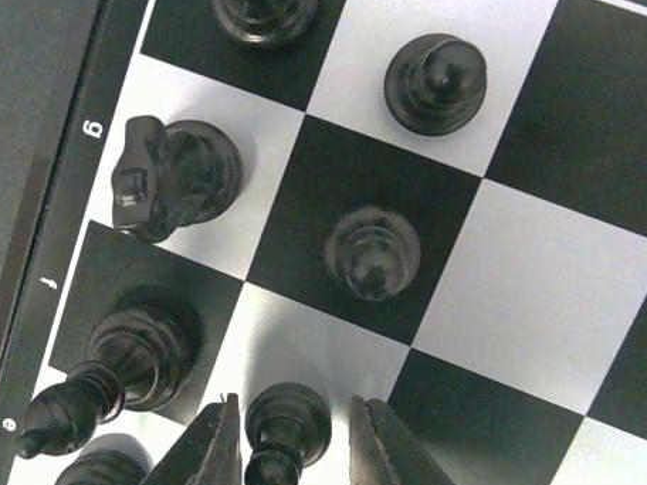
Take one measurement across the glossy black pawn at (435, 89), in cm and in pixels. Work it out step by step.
True size ≈ 1.5 cm
Endpoints: (435, 34), (435, 135)
Size in the image = 135 − 34 = 101 px
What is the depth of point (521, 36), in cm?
8.8
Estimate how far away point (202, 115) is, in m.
0.098
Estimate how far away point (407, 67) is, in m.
0.084
